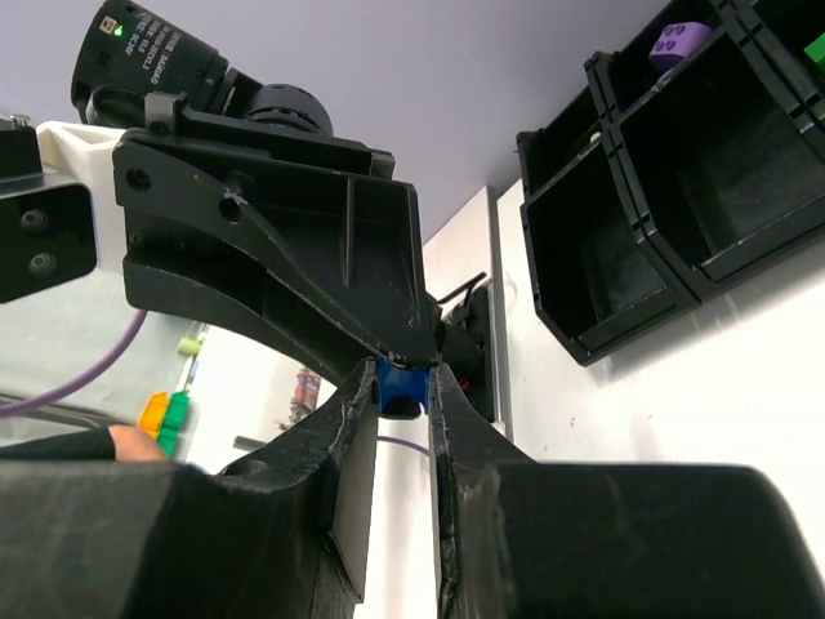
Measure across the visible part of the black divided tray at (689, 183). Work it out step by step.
Real size ≈ 24.1 cm
Edges: (527, 246), (795, 90)
Apparent size = √((795 - 527)² + (246 - 90)²) = 310 px
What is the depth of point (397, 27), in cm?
62.2
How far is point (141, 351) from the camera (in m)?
2.51
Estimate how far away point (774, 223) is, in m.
0.34
